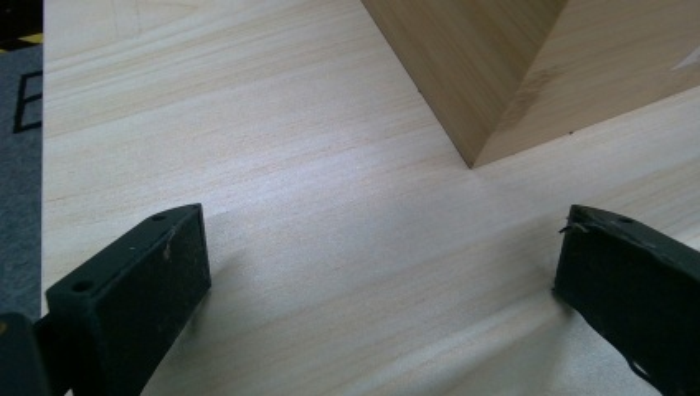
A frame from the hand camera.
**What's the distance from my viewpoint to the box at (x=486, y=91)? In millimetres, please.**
89mm.

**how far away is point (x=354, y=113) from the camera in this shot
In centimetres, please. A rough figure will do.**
12cm.

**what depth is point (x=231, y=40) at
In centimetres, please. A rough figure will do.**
14cm.

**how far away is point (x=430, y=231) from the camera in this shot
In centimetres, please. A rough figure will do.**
10cm.

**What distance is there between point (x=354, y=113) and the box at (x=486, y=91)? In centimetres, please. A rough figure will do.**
4cm.

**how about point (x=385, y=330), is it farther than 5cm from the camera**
Yes.

